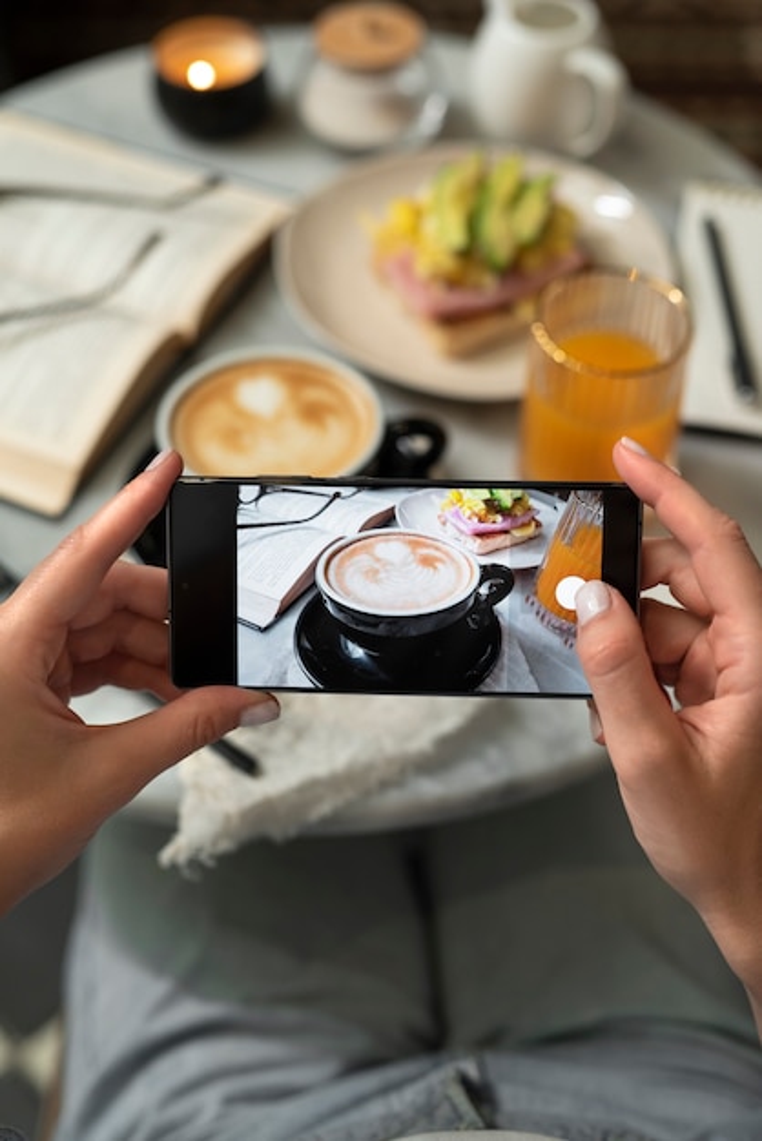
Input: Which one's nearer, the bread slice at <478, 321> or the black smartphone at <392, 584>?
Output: The black smartphone
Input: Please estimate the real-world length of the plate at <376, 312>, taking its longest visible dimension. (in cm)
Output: 20.8 centimetres
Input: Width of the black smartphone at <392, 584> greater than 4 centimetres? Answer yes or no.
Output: Yes
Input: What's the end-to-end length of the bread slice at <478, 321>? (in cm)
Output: 9.6 centimetres
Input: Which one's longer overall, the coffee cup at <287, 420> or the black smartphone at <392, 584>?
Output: The black smartphone
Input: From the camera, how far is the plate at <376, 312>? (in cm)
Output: 99.2 centimetres
